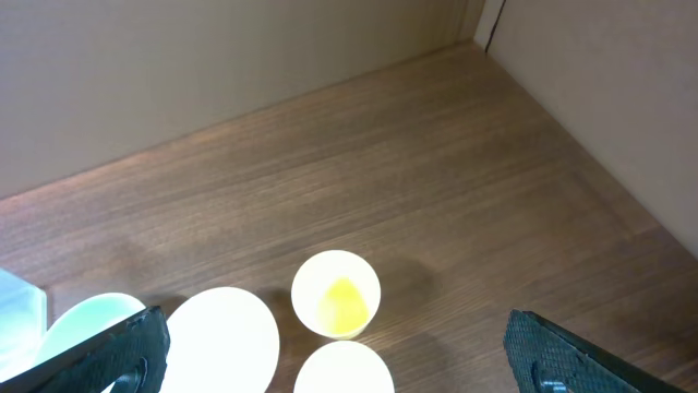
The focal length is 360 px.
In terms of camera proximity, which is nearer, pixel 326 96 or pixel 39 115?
pixel 39 115

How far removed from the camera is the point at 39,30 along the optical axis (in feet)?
1.169

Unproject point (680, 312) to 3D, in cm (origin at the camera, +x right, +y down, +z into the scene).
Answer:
(34.2, 12.0, 35.9)

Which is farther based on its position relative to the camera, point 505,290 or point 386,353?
point 505,290

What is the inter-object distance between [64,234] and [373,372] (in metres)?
0.433

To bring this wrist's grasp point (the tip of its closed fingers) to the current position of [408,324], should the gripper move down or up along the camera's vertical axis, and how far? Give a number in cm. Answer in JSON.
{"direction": "down", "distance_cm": 10.1}

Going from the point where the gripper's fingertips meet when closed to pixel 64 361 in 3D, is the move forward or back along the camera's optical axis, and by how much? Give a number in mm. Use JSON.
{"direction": "back", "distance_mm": 32}

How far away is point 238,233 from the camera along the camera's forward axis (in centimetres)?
44.0

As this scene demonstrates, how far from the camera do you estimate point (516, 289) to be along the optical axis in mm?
381

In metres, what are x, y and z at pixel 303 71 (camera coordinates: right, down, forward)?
(-0.063, -0.185, 0.529)

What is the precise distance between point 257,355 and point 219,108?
346 mm

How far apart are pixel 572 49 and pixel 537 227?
0.239 meters

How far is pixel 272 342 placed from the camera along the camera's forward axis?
0.337 meters

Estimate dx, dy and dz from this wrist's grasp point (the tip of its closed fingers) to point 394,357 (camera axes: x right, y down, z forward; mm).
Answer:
(49, 128, 259)

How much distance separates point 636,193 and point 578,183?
0.065 metres

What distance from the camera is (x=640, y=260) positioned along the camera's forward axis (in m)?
0.391

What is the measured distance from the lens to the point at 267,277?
407mm

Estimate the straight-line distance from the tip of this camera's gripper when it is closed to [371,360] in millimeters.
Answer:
215

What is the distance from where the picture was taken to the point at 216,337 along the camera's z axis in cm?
37.2

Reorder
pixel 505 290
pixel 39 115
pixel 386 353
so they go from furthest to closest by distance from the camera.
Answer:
pixel 39 115 → pixel 505 290 → pixel 386 353

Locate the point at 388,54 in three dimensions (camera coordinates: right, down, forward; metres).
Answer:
(0.069, -0.227, 0.569)

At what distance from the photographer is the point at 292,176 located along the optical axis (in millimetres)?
480

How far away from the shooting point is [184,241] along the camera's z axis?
439 mm

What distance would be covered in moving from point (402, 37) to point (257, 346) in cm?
48.2

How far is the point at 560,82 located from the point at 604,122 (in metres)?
0.084

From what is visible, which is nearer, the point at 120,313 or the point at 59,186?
the point at 120,313

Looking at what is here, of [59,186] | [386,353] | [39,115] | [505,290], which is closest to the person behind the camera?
[386,353]
